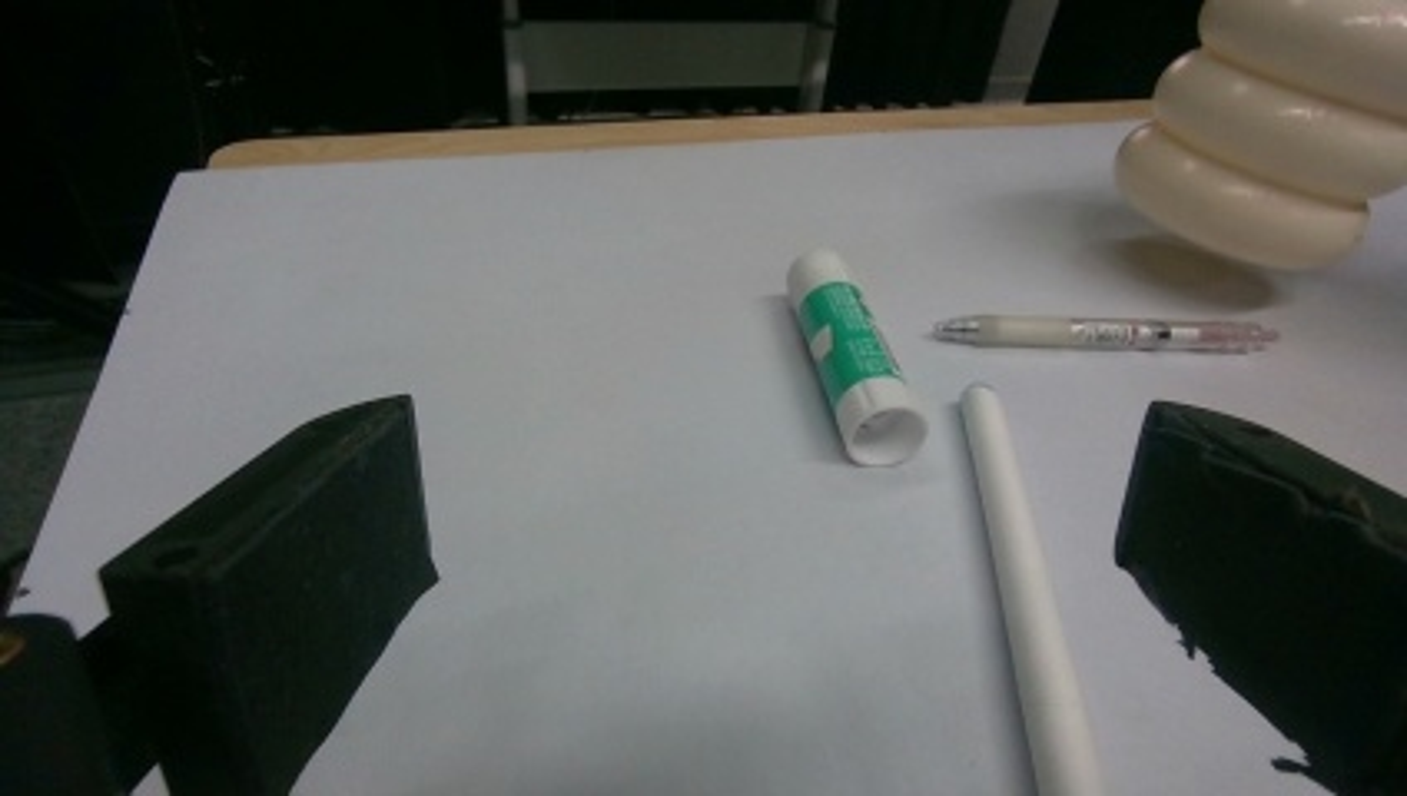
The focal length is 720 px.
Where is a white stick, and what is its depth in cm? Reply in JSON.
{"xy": [1046, 688], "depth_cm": 16.0}
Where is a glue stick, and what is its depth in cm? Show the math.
Position in the image: (881, 422)
Edge pixels: (818, 372), (886, 345)
Size in pixels = √((886 − 818)² + (372 − 345)²) = 73 px
Physical size ≈ 2.3 cm
Depth = focal length × physical size ÷ size in pixels = 720 × 2.3 ÷ 73 = 22.7 cm
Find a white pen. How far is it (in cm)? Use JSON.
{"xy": [980, 330], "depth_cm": 27.9}
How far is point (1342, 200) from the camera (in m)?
0.279
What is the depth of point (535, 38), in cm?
160.4
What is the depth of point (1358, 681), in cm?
6.3
